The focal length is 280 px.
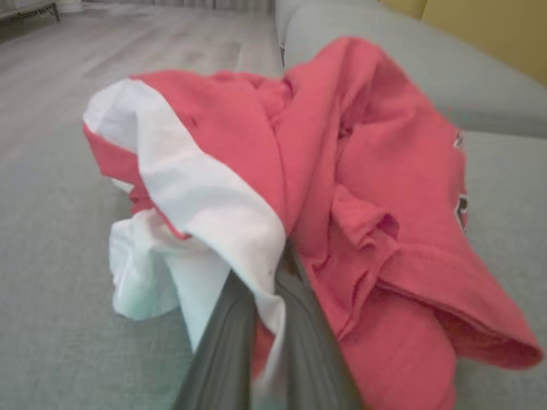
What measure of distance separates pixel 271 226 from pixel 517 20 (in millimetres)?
1133

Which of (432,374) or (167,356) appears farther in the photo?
(167,356)

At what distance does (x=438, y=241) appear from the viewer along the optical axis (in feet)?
0.320

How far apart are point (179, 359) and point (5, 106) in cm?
145.3

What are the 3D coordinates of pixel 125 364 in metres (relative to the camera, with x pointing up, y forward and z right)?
(-0.068, 0.113, -0.064)

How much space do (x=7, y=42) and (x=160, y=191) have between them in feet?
8.084

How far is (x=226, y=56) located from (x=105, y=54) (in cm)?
68.7

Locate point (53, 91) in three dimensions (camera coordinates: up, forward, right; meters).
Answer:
(0.492, 1.165, -0.947)

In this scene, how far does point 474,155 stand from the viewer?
0.894 feet

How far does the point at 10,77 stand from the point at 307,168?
1804 mm

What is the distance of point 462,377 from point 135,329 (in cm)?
14.8

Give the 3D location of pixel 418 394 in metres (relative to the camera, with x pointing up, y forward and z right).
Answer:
(-0.056, 0.079, 0.043)

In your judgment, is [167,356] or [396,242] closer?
[396,242]

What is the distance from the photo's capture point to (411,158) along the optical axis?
0.119 meters

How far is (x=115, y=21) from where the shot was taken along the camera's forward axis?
219.8cm

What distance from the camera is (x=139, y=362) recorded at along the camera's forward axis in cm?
11.4

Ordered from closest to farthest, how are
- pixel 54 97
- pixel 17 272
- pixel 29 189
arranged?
pixel 17 272, pixel 29 189, pixel 54 97

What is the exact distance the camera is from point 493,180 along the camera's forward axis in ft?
0.772

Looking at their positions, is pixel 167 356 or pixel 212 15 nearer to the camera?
pixel 167 356

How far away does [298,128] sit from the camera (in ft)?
0.358

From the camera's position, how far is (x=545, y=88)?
0.620m

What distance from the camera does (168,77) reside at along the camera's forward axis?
12.5 cm

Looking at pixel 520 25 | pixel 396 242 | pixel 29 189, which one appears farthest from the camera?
pixel 520 25
